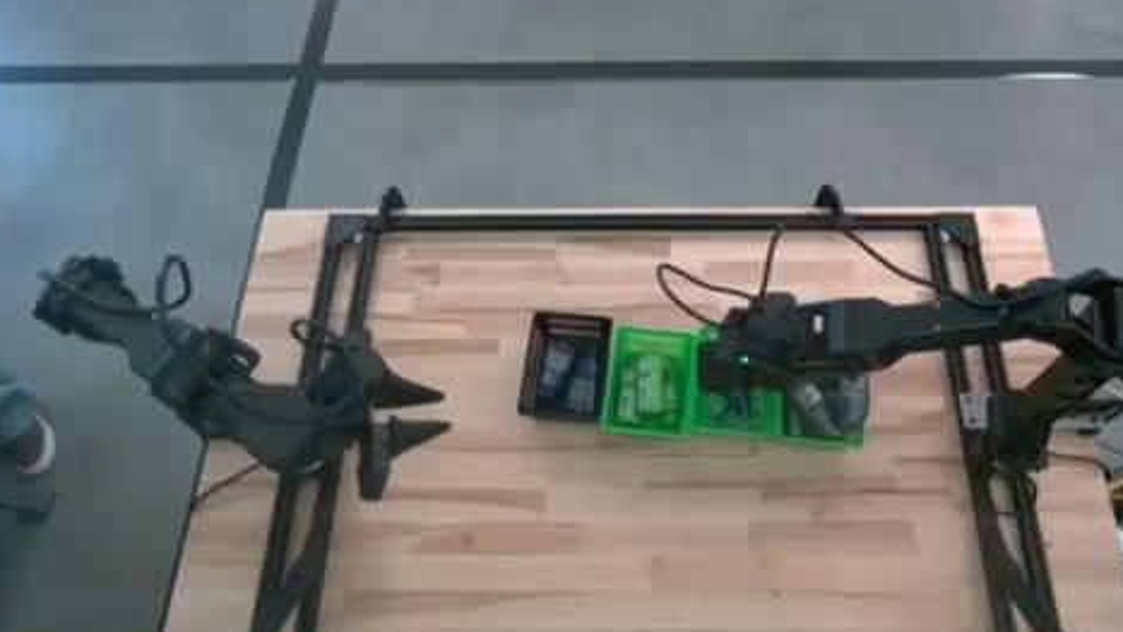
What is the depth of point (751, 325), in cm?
79.2
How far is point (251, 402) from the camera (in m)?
0.635
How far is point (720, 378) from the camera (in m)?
0.909
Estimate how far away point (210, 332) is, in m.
0.698
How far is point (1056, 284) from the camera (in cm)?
67.9
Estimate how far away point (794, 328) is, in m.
0.814
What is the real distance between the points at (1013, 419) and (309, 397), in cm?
76.7
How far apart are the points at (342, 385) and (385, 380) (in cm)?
8.5
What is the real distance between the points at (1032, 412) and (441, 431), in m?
0.645
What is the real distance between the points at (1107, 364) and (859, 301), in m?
0.223
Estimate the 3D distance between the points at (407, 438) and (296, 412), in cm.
14.4
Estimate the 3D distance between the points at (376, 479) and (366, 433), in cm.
6.4
